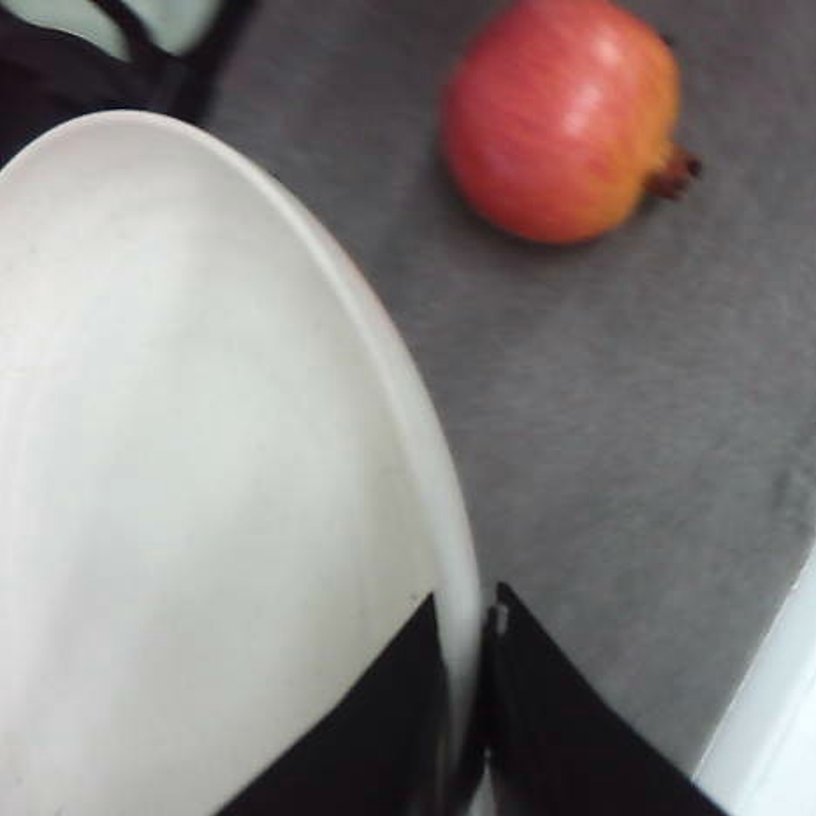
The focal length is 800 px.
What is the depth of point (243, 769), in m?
0.162
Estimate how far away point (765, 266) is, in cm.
28.7
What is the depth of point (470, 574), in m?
0.110
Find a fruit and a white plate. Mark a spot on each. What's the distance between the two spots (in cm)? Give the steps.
Fruit: at (560, 106), depth ≈ 24.2 cm
White plate: at (180, 505), depth ≈ 18.1 cm
Difference across the image ≈ 14.7 cm
Depth difference = 24.2 − 18.1 = 6.1 cm
Distance = √(difference across the image² + depth difference²) = √(14.7² + 6.1²) = 15.9 cm
